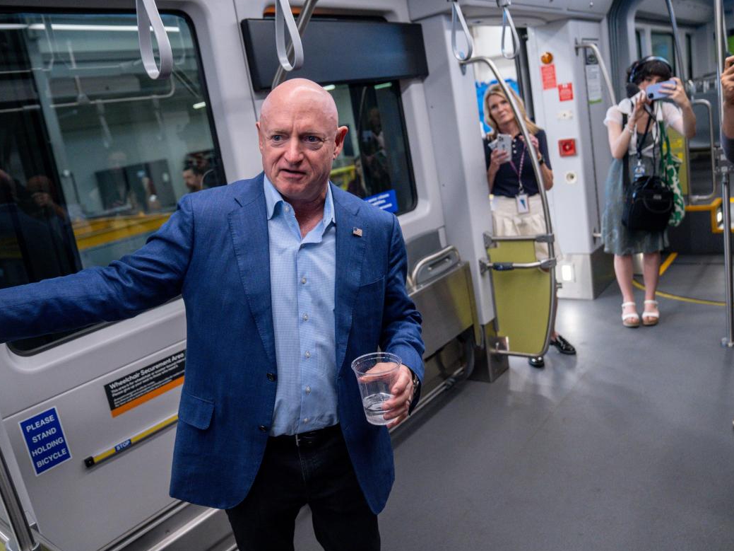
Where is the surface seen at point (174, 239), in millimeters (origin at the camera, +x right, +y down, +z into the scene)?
(-497, -93, 1545)

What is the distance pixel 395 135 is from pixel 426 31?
640 mm

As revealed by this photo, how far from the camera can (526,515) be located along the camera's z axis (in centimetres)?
272

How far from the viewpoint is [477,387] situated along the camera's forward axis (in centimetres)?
409

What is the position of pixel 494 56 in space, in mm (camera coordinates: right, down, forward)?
(1532, -2622, 7340)

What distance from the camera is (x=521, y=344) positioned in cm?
400

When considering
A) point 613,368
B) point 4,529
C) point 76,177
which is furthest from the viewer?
point 613,368

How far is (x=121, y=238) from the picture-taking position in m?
2.45

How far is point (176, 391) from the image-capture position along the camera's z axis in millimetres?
2487

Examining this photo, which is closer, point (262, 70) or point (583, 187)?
point (262, 70)

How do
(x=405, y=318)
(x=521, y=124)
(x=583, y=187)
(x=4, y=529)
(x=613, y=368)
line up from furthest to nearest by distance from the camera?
1. (x=583, y=187)
2. (x=613, y=368)
3. (x=521, y=124)
4. (x=405, y=318)
5. (x=4, y=529)

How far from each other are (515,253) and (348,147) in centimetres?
126

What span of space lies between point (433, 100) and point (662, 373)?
223cm

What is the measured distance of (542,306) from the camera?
383cm

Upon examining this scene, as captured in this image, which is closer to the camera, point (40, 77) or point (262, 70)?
point (40, 77)

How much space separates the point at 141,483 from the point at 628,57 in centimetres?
573

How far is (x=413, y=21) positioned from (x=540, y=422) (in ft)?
8.14

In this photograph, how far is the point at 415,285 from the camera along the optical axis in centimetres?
348

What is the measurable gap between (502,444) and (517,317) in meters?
0.95

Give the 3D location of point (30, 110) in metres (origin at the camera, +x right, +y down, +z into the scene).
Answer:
(-1.20, -0.59, 2.12)

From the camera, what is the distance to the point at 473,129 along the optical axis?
3.88 metres

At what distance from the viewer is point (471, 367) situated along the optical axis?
4.17 meters
